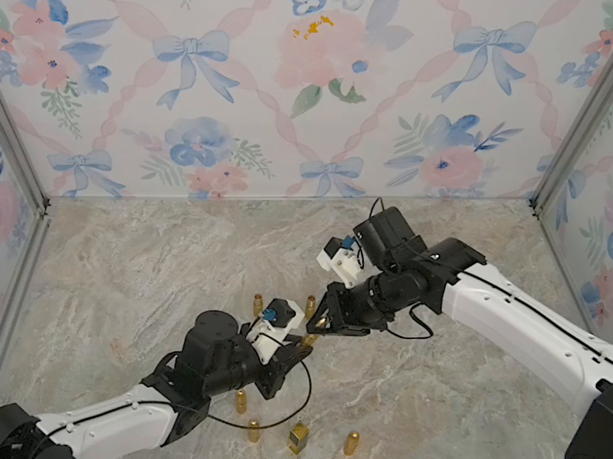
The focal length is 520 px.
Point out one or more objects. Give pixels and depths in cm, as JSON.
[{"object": "gold square lipstick", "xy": [298, 435], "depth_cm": 82.5}]
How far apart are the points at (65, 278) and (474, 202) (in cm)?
94.0
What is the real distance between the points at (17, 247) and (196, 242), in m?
0.413
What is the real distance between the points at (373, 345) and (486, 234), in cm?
40.1
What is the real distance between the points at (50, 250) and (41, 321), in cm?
18.7
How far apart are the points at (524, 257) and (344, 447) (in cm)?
59.5
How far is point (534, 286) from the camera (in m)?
1.084
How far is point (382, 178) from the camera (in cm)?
122.8
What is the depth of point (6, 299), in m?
1.123
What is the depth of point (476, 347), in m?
0.995
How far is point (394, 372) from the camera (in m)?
0.965
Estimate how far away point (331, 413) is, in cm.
91.6
